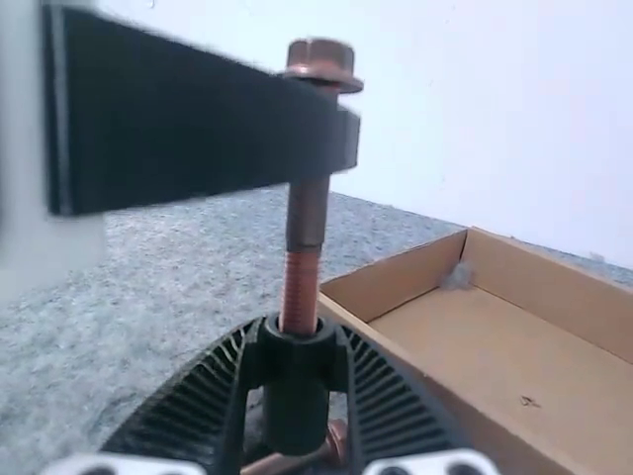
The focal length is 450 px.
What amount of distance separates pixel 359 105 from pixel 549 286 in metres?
0.265

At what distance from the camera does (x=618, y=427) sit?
20.3cm

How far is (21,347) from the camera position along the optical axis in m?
0.238

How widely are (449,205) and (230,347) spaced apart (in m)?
0.362

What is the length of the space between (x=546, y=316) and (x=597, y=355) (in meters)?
0.035

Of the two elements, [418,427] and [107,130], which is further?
[418,427]

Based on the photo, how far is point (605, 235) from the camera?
37.9 centimetres

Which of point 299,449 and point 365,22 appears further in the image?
point 365,22

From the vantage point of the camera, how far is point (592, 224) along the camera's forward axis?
14.99 inches

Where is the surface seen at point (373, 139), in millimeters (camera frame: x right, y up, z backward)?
(63, 98, -460)

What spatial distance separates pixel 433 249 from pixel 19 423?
0.767ft

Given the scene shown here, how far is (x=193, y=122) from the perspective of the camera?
0.211 feet

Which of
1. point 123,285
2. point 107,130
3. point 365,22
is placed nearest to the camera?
point 107,130

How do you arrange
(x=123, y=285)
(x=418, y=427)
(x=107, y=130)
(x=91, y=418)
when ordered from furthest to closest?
(x=123, y=285) → (x=91, y=418) → (x=418, y=427) → (x=107, y=130)

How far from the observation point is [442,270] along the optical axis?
29.8 centimetres

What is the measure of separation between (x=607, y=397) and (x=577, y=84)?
0.810 feet

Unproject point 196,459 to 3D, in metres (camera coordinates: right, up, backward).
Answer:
(-0.020, -0.039, -0.079)

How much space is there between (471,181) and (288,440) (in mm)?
352

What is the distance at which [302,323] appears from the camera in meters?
0.118

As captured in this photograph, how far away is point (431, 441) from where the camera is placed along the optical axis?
82 mm

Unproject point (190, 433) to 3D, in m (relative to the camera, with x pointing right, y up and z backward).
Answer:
(-0.023, -0.038, -0.085)

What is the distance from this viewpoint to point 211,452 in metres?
0.081

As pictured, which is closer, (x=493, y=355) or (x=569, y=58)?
(x=493, y=355)
